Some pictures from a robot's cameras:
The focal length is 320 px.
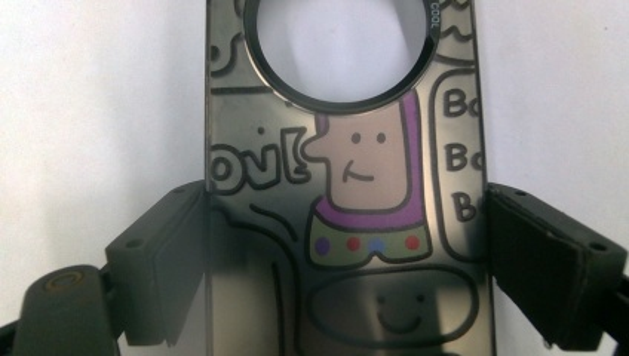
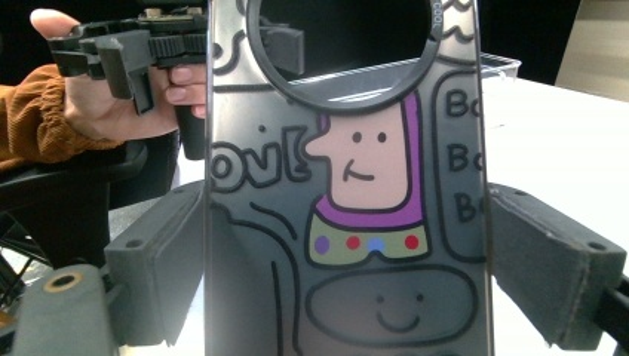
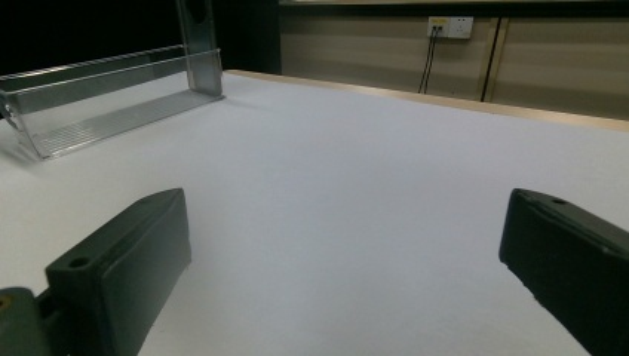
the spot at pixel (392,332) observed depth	157 mm
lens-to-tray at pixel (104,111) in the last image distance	371 mm
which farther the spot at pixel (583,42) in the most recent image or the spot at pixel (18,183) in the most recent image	the spot at pixel (583,42) in the most recent image
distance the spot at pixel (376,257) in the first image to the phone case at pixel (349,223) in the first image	10 mm
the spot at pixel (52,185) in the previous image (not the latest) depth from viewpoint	336 mm
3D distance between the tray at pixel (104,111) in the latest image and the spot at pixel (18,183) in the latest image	112 mm
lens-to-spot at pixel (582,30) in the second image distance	1300 mm
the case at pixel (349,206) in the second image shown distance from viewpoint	76 mm
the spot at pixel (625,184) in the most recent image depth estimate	247 mm
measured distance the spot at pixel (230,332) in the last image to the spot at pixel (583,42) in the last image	1525 mm
